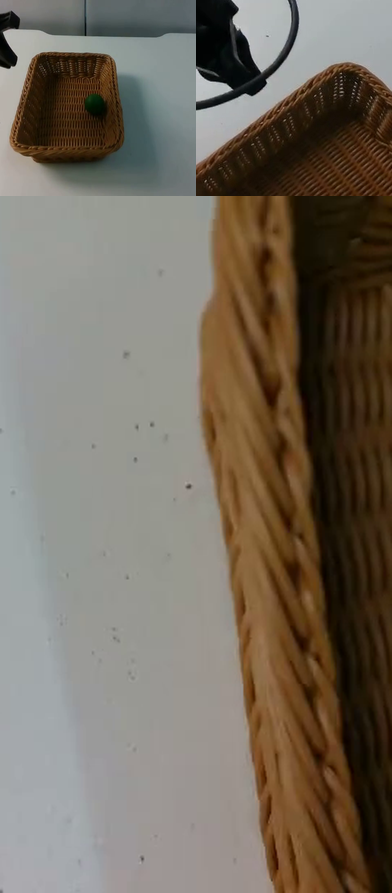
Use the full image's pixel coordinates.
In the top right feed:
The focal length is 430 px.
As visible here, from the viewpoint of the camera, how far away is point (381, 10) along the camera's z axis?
25.91 inches

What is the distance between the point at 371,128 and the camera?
560mm

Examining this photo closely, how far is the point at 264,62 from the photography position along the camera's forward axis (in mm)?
614

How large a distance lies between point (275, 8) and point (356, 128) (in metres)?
0.224

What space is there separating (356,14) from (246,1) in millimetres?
166

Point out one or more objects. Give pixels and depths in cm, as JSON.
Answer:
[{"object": "basket", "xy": [260, 129], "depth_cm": 50.1}]

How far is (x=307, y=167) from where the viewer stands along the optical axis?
0.540 metres

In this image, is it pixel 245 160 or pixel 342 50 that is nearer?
pixel 245 160

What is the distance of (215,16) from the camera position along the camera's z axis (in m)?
0.353

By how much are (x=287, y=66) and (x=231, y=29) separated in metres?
0.250

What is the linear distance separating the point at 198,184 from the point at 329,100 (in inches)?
7.65

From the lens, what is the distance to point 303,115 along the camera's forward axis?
54.0cm

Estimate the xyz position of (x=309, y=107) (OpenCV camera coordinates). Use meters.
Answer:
(0.019, 0.012, 0.541)

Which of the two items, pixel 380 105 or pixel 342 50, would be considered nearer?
pixel 380 105

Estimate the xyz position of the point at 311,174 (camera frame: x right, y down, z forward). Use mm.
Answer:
(22, 94, 536)

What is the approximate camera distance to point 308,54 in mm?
621

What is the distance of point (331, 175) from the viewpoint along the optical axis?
1.758ft
